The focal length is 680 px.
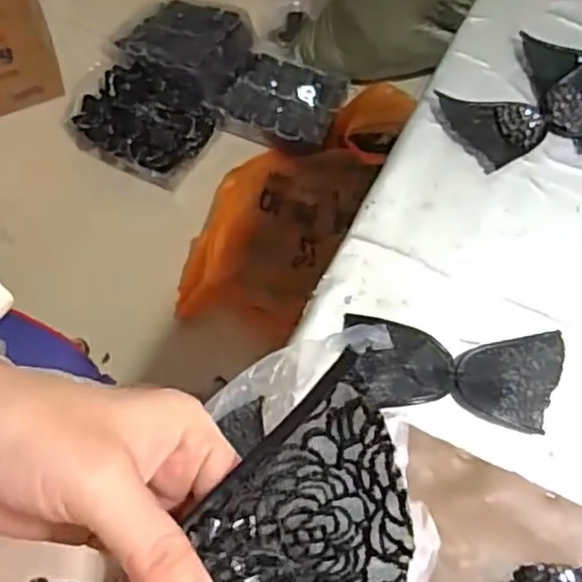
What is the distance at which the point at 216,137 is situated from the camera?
1478 millimetres

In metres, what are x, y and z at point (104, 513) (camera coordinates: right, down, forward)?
(-0.057, 0.068, 0.209)

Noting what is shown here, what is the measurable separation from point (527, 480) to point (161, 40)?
3.980ft

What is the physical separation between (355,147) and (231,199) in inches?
10.82

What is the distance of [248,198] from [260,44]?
0.372 meters

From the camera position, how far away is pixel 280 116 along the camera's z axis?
1460 millimetres

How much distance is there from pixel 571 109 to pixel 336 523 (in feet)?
2.038

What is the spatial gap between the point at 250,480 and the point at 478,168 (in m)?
0.546

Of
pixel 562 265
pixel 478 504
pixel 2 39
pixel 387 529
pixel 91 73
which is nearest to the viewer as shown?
pixel 387 529

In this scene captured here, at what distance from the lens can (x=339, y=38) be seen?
4.642 feet

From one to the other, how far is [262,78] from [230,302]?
520 millimetres

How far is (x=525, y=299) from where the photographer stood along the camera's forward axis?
664 mm

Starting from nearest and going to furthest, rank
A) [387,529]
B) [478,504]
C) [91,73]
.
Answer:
[387,529] < [478,504] < [91,73]

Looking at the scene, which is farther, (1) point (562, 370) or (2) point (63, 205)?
(2) point (63, 205)

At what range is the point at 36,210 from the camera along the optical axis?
153.9cm

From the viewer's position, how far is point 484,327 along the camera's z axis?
64.9 centimetres

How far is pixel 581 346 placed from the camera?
65.0 cm

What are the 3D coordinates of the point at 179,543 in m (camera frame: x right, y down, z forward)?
(-0.035, 0.079, 0.214)

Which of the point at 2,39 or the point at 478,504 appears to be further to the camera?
the point at 2,39

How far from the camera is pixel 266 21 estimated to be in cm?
163.4

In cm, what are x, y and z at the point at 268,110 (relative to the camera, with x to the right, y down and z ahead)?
(-4.9, -38.6, 145.9)

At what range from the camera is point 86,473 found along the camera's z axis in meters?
0.211
